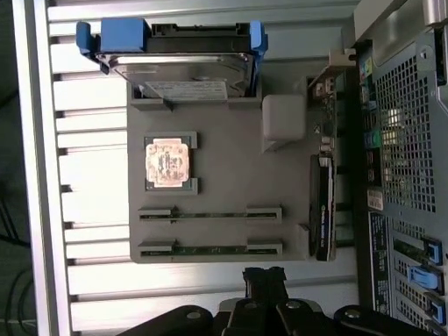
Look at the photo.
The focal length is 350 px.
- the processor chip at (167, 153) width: 0.043 meters
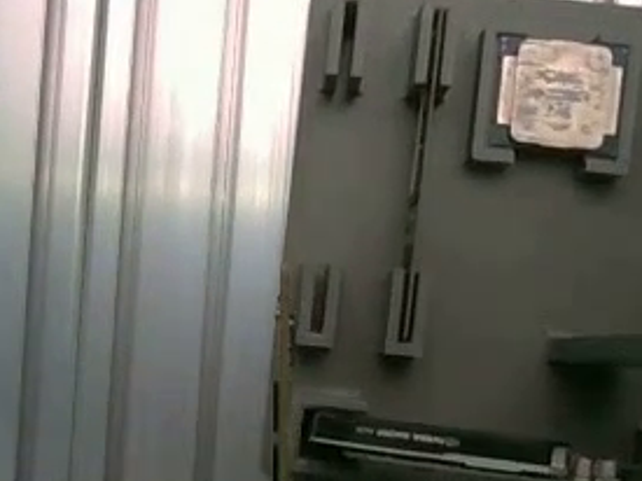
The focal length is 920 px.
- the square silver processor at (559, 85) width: 0.050 meters
